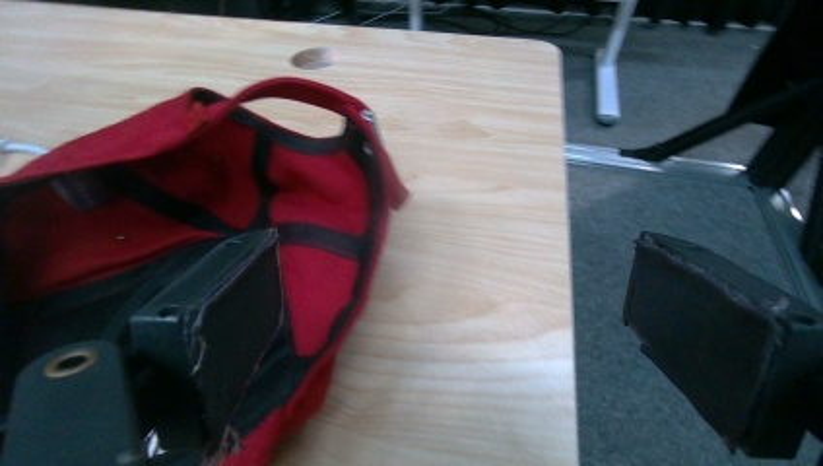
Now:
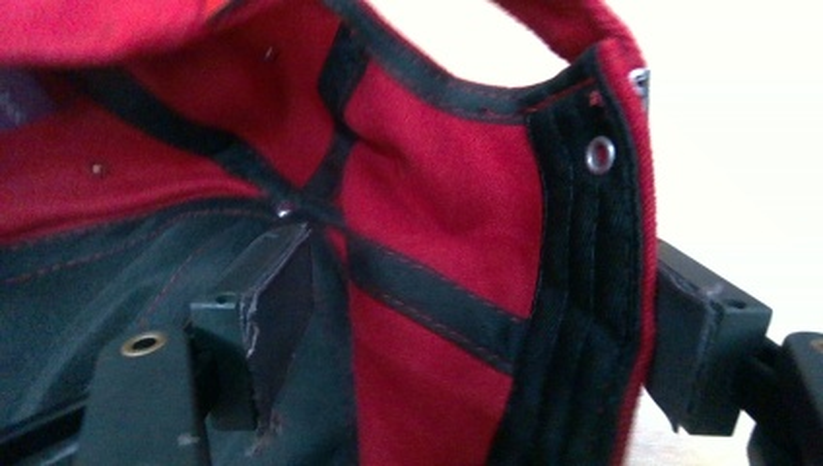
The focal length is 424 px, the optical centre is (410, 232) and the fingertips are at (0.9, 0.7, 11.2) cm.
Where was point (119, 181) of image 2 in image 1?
[137, 244]
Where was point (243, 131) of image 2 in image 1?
[206, 205]
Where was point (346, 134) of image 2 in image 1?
[266, 194]
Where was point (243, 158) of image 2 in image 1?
[206, 220]
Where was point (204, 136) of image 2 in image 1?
[186, 210]
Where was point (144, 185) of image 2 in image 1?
[152, 244]
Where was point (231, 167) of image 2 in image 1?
[200, 226]
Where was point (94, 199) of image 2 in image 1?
[123, 256]
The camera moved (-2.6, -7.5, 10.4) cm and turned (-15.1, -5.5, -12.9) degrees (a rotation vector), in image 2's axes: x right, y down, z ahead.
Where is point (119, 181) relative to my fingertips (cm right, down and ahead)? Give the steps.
Match in image 1: (137, 244)
Lens distortion: small
Corrected for the turn = (137, 244) rotated by (15.1, 5.5, 12.9) degrees = (197, 77)
Shift in y = 77 − 181 = -104 px
Pixels from centre = 77 − 232 = -155 px
Depth = (focal length × move down − pixels from centre × move ahead) ÷ shift = (424 × (-7.5) − (-155) × 10.4) ÷ (-104) = (-3180 − (-1612)) ÷ (-104) = -1568 ÷ (-104) = 15.1 cm
Right of the camera = (x − centre x) × depth ÷ focal length = (119 − 410) × 15.1 ÷ 424 = -10.4 cm
Down from the camera = (y − centre y) × depth ÷ focal length = (181 − 232) × 15.1 ÷ 424 = -1.8 cm
Offset = (right, down, depth) − fingertips = (-10.4, -1.8, 15.1) − (0.9, 0.7, 11.2) = (-11.3, -2.5, 3.9) cm
Between the fingers? no
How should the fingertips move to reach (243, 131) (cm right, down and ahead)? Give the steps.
Match in image 1: (206, 205)
Lens distortion: small
Corrected for the turn = (206, 205) rotated by (15.1, 5.5, 12.9) degrees = (266, 50)
Shift in y = 50 − 131 = -81 px
Pixels from centre = 50 − 232 = -182 px
Depth = (focal length × move down − pixels from centre × move ahead) ÷ shift = (424 × (-7.5) − (-182) × 10.4) ÷ (-81) = (-3180 − (-1892.8)) ÷ (-81) = -1287.2 ÷ (-81) = 15.9 cm
Right of the camera = (x − centre x) × depth ÷ focal length = (243 − 410) × 15.9 ÷ 424 = -6.3 cm
Down from the camera = (y − centre y) × depth ÷ focal length = (131 − 232) × 15.9 ÷ 424 = -3.8 cm
Offset = (right, down, depth) − fingertips = (-6.3, -3.8, 15.9) − (0.9, 0.7, 11.2) = (-7.2, -4.5, 4.7) cm
Between the fingers? no
